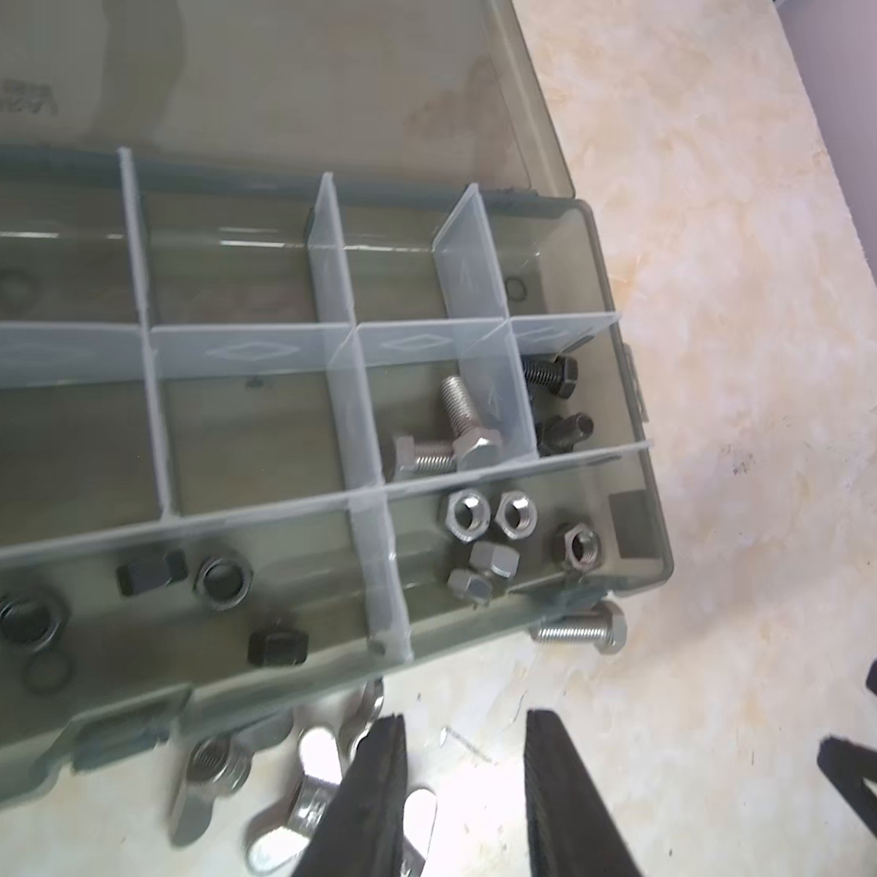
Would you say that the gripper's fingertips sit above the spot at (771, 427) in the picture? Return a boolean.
False.

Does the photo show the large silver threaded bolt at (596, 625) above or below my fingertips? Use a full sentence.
In the photo, the large silver threaded bolt at (596, 625) is above the fingertips.

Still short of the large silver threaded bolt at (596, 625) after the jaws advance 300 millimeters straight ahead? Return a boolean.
False

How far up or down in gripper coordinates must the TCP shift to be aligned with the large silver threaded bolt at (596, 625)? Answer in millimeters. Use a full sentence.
For the arm to point straight at the large silver threaded bolt at (596, 625), its up/down shift in the gripper frame is 113 millimeters down.

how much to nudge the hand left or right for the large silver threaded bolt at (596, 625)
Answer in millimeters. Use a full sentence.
In the left-right direction, the large silver threaded bolt at (596, 625) is displaced from the claw by 75 millimeters right.

